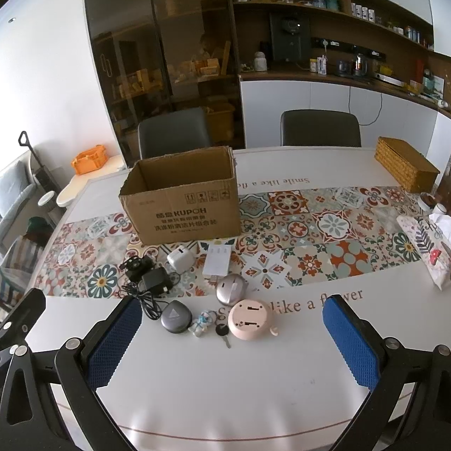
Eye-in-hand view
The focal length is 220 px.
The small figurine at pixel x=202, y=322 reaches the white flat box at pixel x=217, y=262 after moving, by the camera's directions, 2 centimeters right, 9 centimeters up and 9 centimeters forward.
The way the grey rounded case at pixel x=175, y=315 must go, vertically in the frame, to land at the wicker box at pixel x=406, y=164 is up.
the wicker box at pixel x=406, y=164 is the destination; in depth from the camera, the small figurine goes farther
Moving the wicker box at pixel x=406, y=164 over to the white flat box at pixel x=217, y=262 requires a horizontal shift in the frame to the left.
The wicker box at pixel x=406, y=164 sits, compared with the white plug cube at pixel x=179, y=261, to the right in the photo.
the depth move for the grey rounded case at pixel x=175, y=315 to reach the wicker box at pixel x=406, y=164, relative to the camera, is farther
